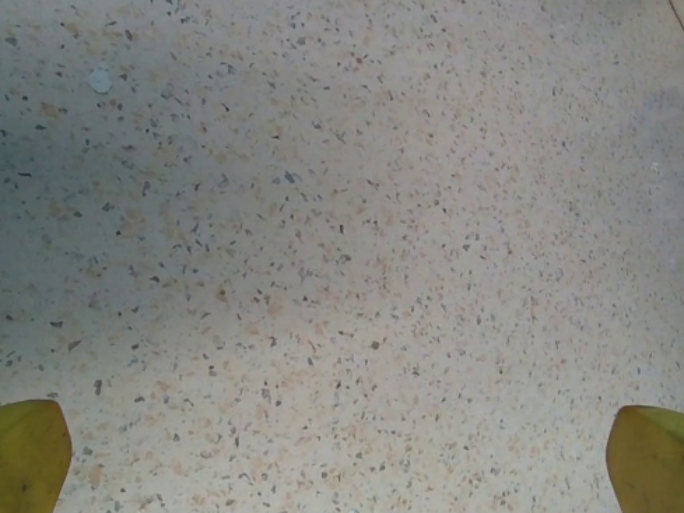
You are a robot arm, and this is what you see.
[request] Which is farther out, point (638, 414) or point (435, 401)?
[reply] point (435, 401)
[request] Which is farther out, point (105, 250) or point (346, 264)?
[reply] point (346, 264)
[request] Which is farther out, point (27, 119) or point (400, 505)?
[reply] point (400, 505)
